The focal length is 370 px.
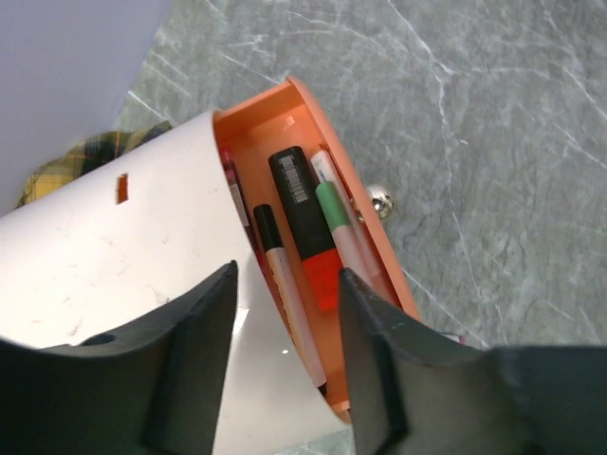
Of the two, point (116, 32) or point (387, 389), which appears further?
point (116, 32)

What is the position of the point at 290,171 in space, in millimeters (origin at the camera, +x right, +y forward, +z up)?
(-7, 238, 38)

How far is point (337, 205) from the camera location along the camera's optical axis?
209 mm

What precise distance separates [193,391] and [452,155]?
398mm

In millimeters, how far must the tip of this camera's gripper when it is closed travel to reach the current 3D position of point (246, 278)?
26

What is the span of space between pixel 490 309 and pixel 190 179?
34.1 centimetres

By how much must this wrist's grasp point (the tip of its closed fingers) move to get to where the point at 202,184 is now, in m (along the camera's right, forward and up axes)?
(-0.043, 0.032, 0.040)

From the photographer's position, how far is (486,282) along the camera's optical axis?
1.280ft

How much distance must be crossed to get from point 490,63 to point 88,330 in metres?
0.476

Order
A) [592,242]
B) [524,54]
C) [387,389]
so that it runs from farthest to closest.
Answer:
[524,54] → [592,242] → [387,389]

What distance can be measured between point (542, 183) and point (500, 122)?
82mm

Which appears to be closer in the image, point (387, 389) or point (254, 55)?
point (387, 389)

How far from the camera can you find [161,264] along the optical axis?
0.174 m

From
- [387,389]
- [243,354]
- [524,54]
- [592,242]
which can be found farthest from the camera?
[524,54]

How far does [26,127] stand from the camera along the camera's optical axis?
15.28 inches

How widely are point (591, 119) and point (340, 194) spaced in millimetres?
366

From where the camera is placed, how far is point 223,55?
0.480 metres

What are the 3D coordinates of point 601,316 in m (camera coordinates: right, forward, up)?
(0.302, 0.370, -0.087)

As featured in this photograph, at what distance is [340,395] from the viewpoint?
8.00 inches

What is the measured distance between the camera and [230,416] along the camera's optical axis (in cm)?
17.8

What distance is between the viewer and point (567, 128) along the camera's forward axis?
1.329 ft

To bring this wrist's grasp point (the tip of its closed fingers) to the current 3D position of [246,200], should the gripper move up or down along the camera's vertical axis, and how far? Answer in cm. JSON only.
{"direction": "up", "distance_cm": 3.7}

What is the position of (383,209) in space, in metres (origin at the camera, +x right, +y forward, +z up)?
(0.045, 0.205, 0.011)

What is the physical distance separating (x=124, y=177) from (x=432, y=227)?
317 mm

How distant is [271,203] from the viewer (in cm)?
24.5

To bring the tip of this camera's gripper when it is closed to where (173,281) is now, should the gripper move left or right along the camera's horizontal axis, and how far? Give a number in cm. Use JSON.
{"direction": "left", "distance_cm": 5.4}

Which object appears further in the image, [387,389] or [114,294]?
[114,294]
